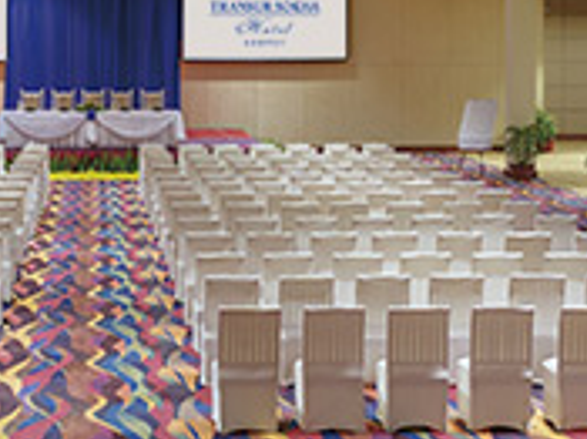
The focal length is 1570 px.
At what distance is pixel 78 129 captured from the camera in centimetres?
3126

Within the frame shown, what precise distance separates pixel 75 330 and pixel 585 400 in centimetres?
494

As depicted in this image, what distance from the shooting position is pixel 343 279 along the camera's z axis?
1264 centimetres

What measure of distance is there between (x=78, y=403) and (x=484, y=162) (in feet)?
79.2

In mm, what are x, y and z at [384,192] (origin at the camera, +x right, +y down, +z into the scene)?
(1036, -319, 18616)

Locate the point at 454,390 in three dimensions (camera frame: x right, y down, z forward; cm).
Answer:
(114, 123, 1171)

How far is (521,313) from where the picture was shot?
10356mm

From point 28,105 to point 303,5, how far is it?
6.49 metres

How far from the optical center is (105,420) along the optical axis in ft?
34.6

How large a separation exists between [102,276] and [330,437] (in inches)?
278

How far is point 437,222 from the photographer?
1571 centimetres

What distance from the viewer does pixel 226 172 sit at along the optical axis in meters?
21.1

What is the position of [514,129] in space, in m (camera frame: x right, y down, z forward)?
(4.08, -1.71, 30.03)

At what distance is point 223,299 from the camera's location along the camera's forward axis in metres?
11.3

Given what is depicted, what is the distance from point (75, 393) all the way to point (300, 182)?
920cm

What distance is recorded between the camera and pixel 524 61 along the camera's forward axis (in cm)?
3228

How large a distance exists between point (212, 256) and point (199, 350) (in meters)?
0.92

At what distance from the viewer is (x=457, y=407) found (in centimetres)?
1097
